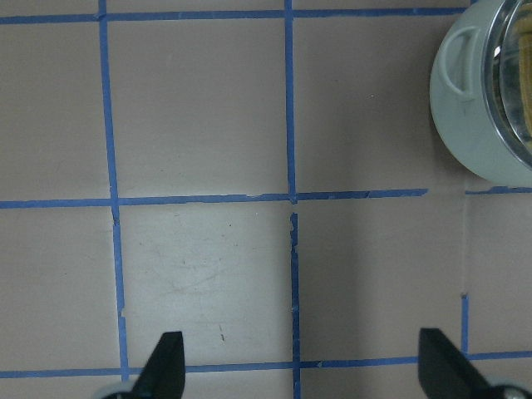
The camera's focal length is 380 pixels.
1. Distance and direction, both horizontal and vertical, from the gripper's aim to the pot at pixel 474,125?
right by 0.210 meters, then up by 0.112 meters
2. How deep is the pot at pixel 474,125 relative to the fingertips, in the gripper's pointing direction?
around 0.267 meters
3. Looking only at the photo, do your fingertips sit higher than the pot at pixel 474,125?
no
